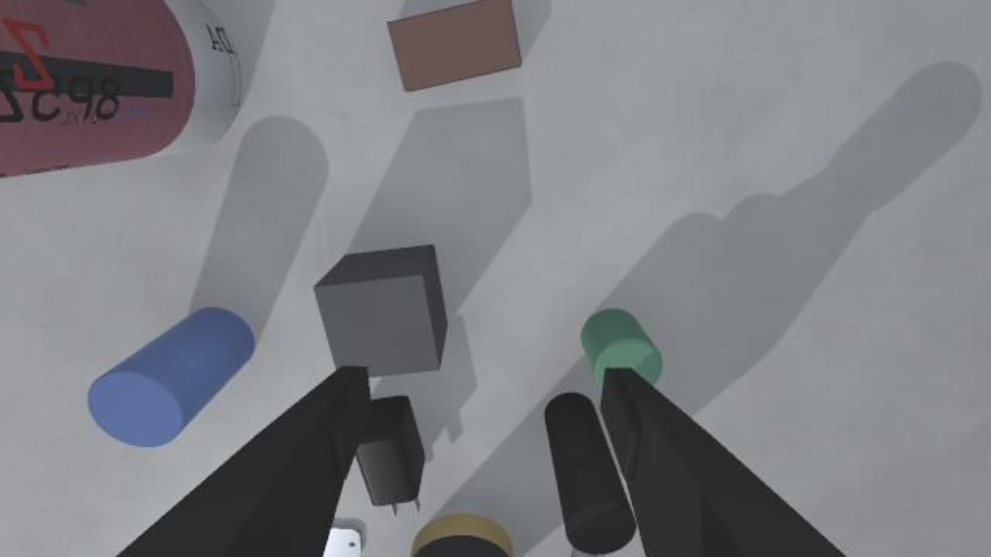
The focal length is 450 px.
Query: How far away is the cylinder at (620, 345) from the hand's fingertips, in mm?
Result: 91 millimetres in a straight line.
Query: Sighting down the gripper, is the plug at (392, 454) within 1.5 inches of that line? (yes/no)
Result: No
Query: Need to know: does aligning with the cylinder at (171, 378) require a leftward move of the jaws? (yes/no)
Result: Yes
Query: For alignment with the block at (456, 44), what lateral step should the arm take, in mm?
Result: Approximately 12 millimetres to the left.
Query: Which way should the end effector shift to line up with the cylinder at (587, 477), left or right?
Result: Right, judging by the image.
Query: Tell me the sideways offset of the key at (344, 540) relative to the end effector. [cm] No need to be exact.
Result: Probably 9 centimetres to the left.
